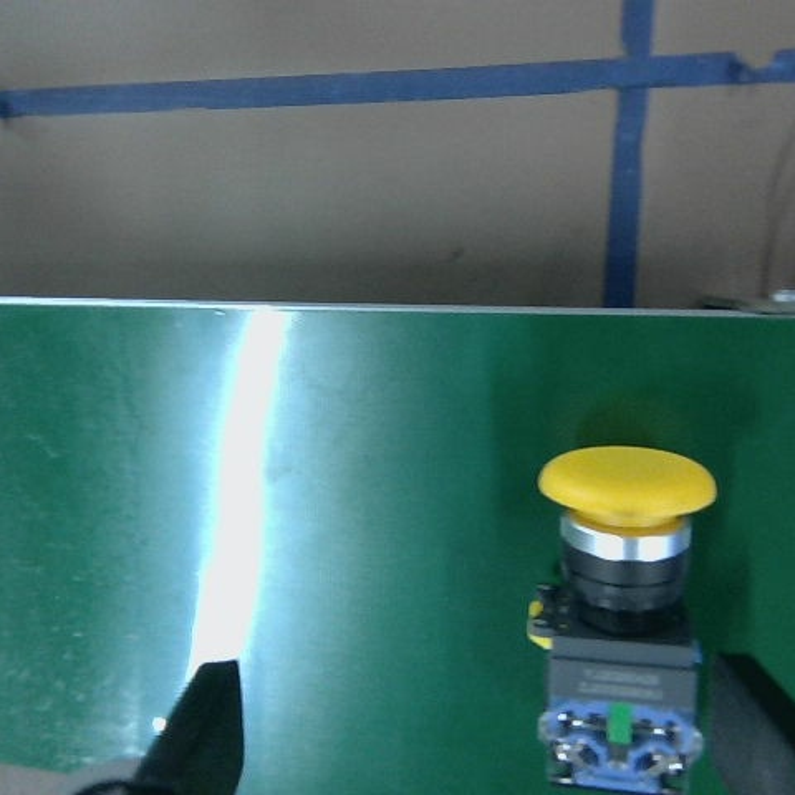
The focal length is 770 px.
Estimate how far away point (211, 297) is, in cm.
29.1
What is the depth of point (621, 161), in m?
0.253
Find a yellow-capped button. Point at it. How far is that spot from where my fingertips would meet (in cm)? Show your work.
Where the fingertips would meet: pixel (470, 674), depth ≈ 16.0 cm
Yellow-capped button: pixel (618, 487), depth ≈ 17.7 cm
Forward = object depth - fingertip depth = 17.7 - 16.0 = 1.7 cm
Right of the fingertips ≈ 3.5 cm
Down from the fingertips ≈ -3.7 cm
Straight-line distance = sqrt(forward^2 + right^2 + down^2) = sqrt(1.7^2 + 3.5^2 + (-3.7)^2) = 5.4 cm
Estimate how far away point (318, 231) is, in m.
0.278
